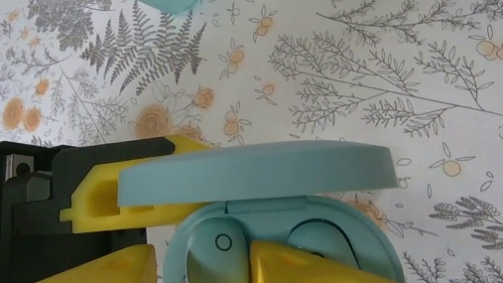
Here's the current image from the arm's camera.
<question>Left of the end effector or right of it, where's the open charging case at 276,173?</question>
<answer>It's right for the open charging case at 276,173.</answer>
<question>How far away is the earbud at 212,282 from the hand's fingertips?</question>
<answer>It measures 0.2 in.</answer>
